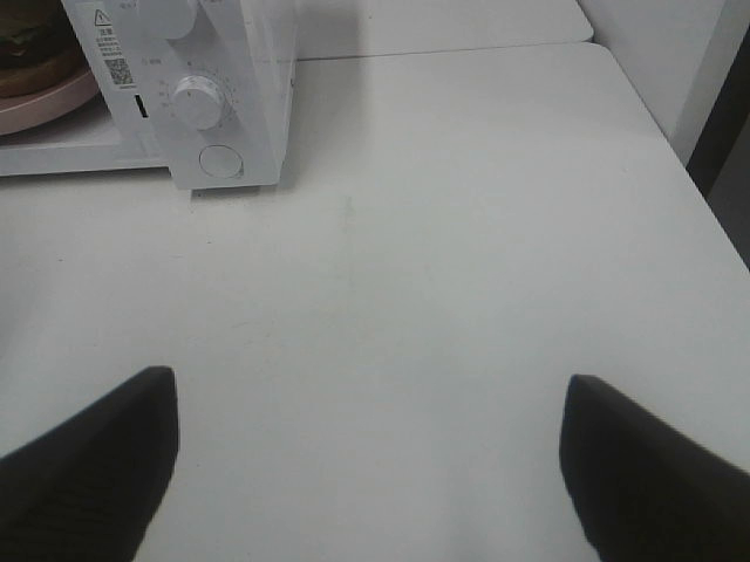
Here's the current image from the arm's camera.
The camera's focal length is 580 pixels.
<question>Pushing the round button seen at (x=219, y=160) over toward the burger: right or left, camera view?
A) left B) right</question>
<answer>A)</answer>
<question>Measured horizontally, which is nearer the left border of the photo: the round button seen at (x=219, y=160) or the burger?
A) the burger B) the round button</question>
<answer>A)</answer>
